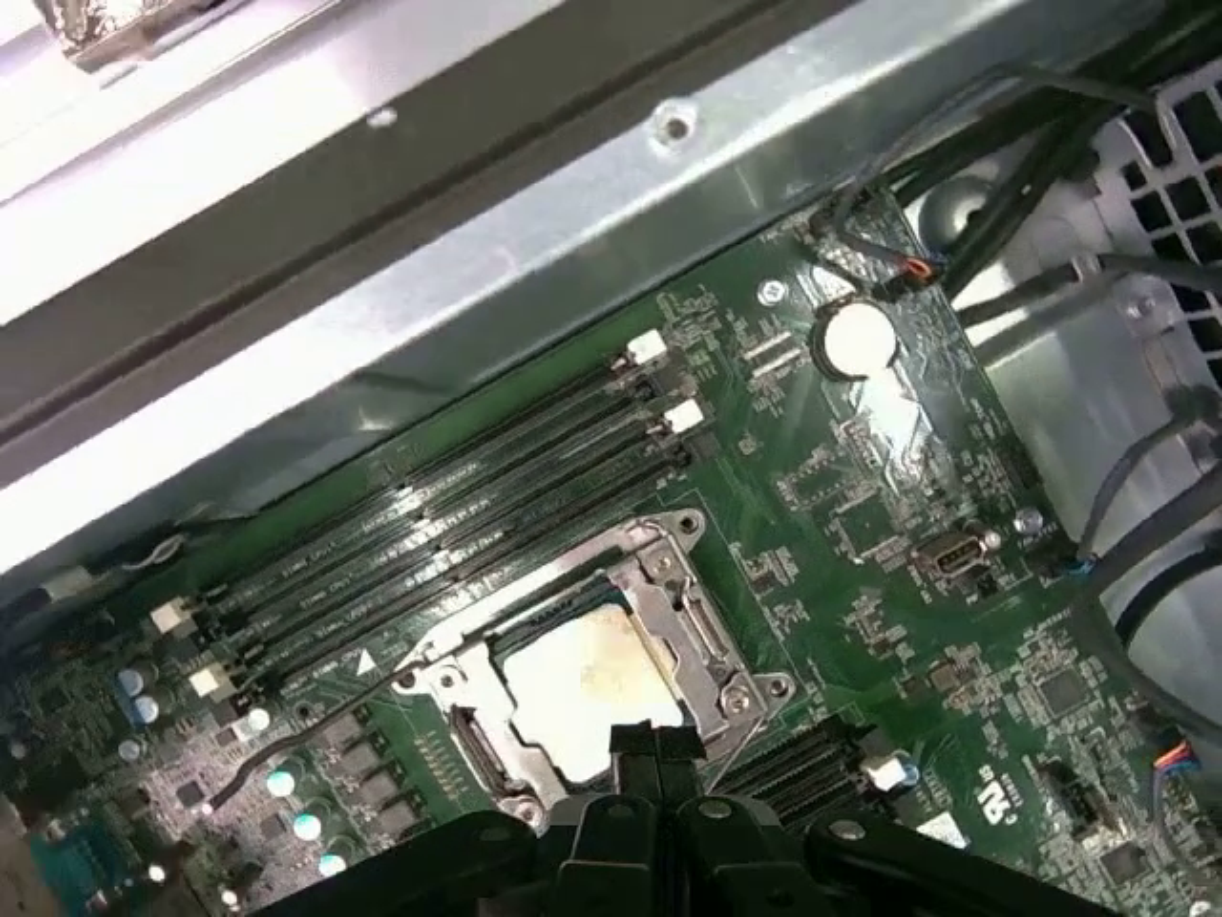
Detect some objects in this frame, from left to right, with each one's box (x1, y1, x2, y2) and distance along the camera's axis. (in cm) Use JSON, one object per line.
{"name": "green motherboard", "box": [4, 212, 1214, 917], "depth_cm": 22.2}
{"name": "black cable", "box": [208, 667, 414, 812], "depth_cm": 22.1}
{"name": "black ram slot", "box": [214, 367, 615, 613], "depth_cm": 22.0}
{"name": "black ram slot", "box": [244, 426, 647, 646], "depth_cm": 22.1}
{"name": "metal cpu socket", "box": [395, 510, 792, 823], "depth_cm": 21.7}
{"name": "black ram slot", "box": [718, 718, 890, 831], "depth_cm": 22.4}
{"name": "black cable", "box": [957, 264, 1079, 327], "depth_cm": 23.4}
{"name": "black cable", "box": [1069, 466, 1222, 743], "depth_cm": 21.5}
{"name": "black cable", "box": [1098, 252, 1222, 296], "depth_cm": 21.1}
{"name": "black cable", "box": [1115, 546, 1222, 650], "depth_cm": 22.9}
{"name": "black cable", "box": [1149, 766, 1216, 890], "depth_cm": 22.9}

